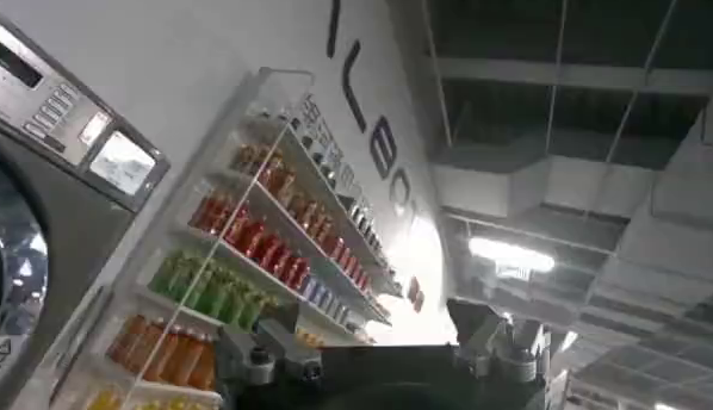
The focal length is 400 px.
- Please tell me the depth of point (681, 55) as seen from the camera. Measure in meters.
- 3.04 m
- Please tell me the depth of point (203, 340) as seen from the camera. Measure in meters.
- 2.08 m
- Please tell me the depth of point (135, 49) as seen from the camera. Measure in meters.
- 1.60 m
- Please tell me the depth of point (338, 153) as seen from the camera. Measure in meters.
- 3.12 m
- Please tell me the depth of point (577, 103) as seen from the camera. Measure in meters.
- 4.29 m
